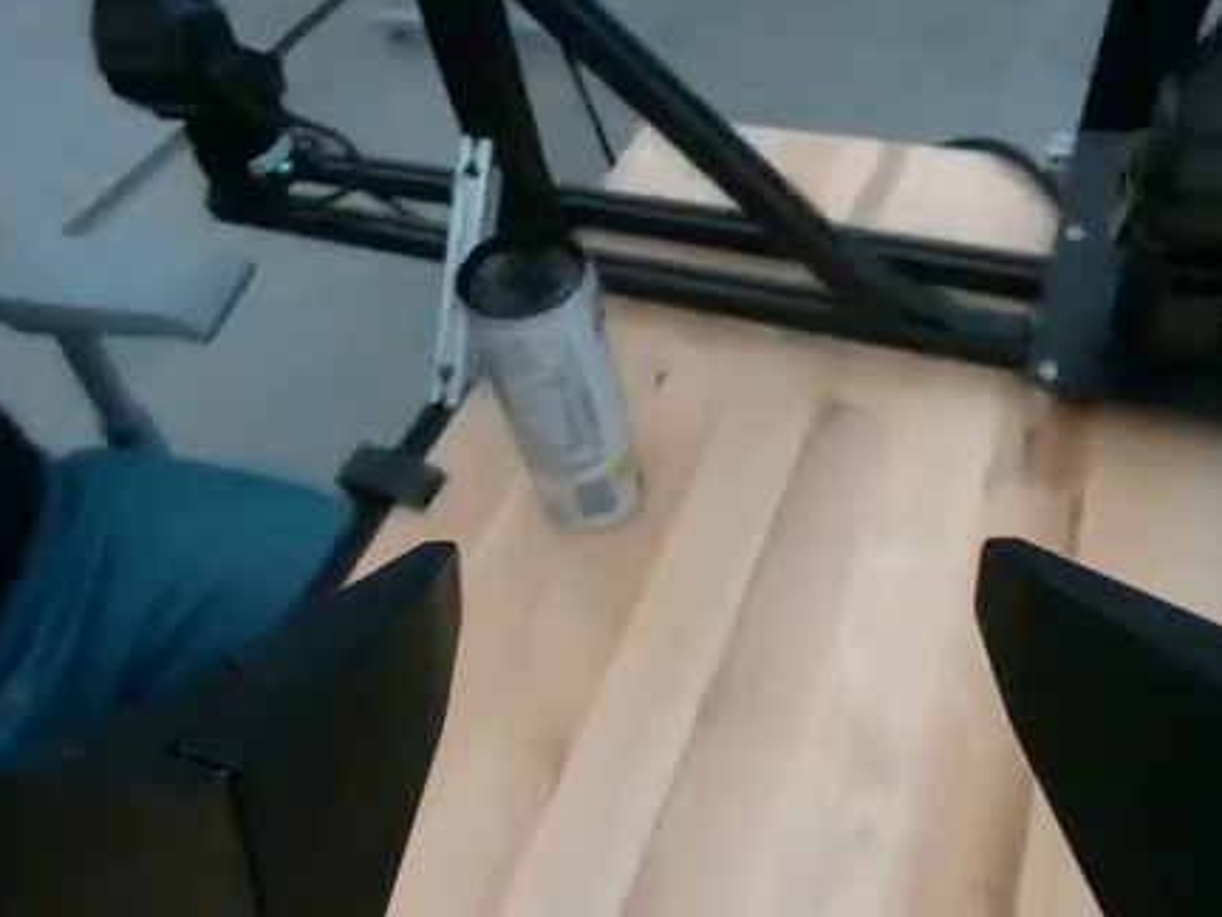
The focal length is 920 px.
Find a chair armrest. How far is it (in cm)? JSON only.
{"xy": [69, 287], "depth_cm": 68.4}
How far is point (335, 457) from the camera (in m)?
1.626
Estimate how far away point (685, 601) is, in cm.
43.7
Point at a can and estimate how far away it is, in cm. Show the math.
Location: (527, 281)
Opposite edges: (499, 399), (616, 363)
Apparent size = sqrt((616 - 499)^2 + (399 - 363)^2) = 122 px
Real size: about 5.0 cm
Distance = focal length * real size / apparent size = 920 * 5.0 / 122 = 37.7 cm
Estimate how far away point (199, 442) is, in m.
1.701
